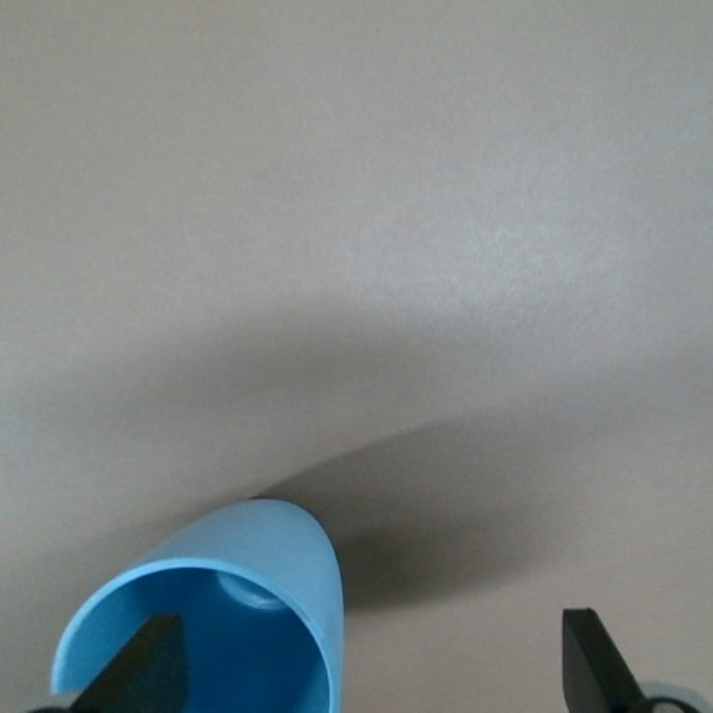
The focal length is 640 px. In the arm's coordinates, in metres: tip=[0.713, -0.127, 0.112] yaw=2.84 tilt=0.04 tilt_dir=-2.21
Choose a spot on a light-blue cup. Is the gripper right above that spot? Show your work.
Light-blue cup: pixel (250, 576)
Spot straight below the gripper: (387, 500)
Error right in the image ≈ -0.034 m
Error up in the image ≈ 0.007 m, after correcting for the viewing angle (in raw pixels, the point is below the landing spot)
Image right, in the arm's axes = (cos(yaw), sin(yaw)) = (cos(2.84), sin(2.84)) = (-0.955, 0.297)
Image up, in the arm's axes = (-sin(yaw), cos(yaw)) = (-0.297, -0.955)
Move = error right * image right + error up * image up = -0.034 * (-0.955, 0.297) + 0.007 * (-0.297, -0.955) = (0.030, -0.017) m
Target = tip + move = (0.713, -0.127) + (0.030, -0.017) = (0.743, -0.144) m
Distance to move = sqrt(0.030^2 + (-0.017)^2) = 0.034 m
Lined up (within 0.02 m)? 0.034 >= 0.02, so no
